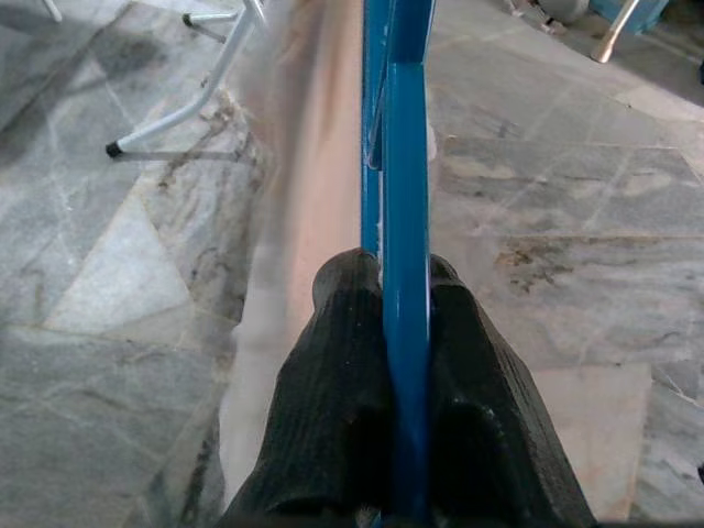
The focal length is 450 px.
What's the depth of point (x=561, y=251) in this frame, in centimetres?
Roughly 101.1 cm from the viewpoint.
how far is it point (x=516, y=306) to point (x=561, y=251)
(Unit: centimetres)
That's roughly 20.4 cm.
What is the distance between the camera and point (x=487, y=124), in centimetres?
119.0 cm, roughly.
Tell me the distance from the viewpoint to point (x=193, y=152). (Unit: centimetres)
Maybe 96.8 cm.
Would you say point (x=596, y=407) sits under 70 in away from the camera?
yes
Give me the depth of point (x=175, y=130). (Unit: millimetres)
I'd say 990 mm.
